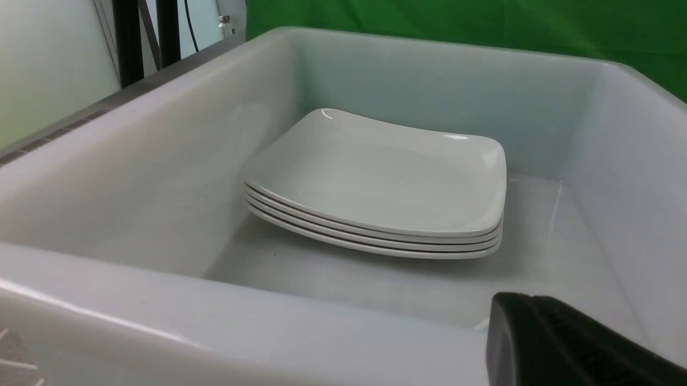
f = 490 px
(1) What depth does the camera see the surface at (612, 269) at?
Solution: 43.3 cm
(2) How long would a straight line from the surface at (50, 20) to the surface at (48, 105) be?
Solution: 29.7 cm
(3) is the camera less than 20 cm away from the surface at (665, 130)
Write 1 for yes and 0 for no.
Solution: 0
